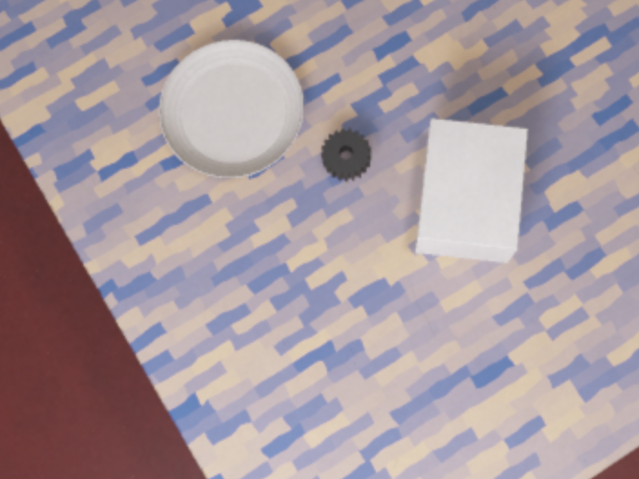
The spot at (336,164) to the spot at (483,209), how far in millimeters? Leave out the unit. 162
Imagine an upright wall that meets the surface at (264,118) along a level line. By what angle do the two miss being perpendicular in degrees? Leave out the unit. 0
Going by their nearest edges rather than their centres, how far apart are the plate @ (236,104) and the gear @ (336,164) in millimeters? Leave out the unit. 28
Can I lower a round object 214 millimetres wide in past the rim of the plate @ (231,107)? No.
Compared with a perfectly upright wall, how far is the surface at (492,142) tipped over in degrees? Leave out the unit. 90
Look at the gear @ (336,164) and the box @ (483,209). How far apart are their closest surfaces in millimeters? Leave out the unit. 55
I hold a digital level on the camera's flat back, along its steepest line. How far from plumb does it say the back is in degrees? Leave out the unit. 78
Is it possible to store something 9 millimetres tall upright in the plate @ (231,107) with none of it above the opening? Yes.
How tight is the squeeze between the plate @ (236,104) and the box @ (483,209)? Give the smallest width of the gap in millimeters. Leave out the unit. 130
